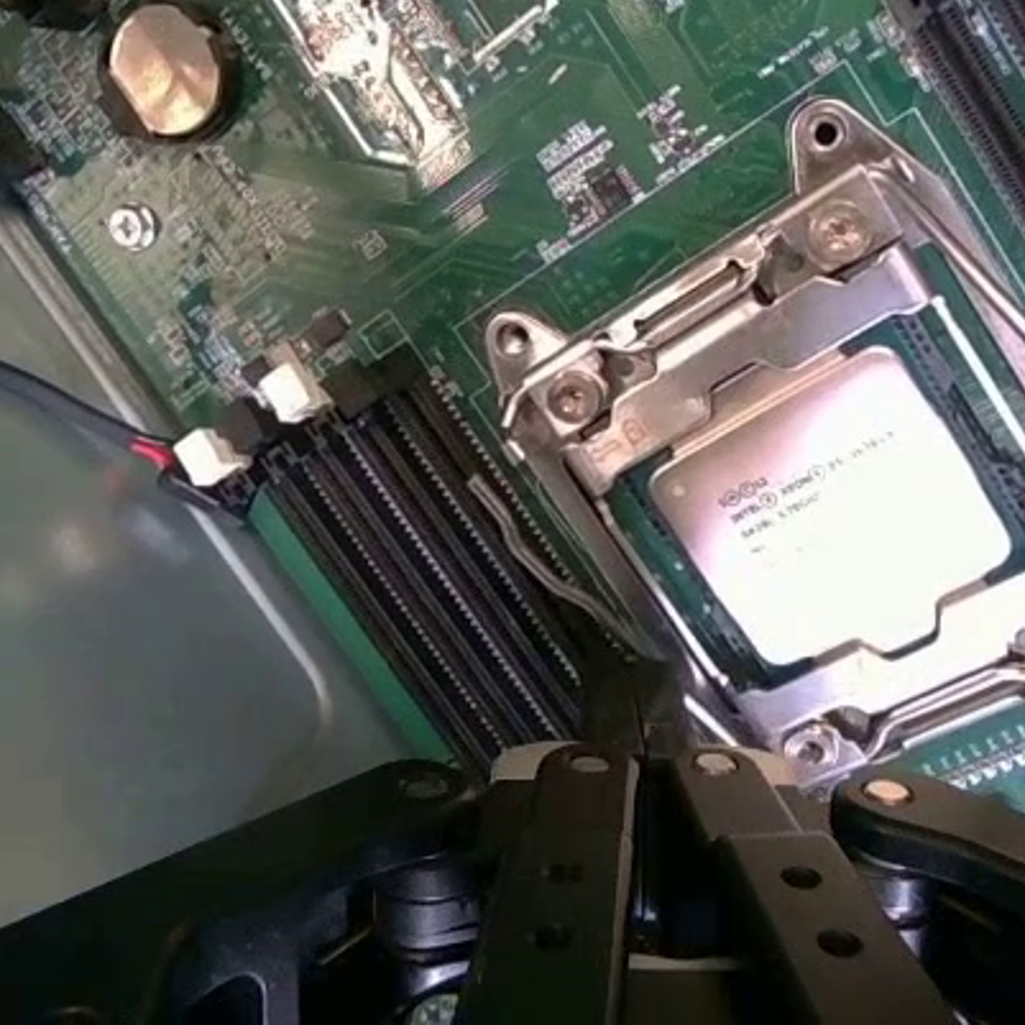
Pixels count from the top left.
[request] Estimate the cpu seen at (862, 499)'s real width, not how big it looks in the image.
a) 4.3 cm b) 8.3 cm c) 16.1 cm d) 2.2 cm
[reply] a
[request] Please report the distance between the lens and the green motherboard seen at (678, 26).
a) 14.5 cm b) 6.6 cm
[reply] a
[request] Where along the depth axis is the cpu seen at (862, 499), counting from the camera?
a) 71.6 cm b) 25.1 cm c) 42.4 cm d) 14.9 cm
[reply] d
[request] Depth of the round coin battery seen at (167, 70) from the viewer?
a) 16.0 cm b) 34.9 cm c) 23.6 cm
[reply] a
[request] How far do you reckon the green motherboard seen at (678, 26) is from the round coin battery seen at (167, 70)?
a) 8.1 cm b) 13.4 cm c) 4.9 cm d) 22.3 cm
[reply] a
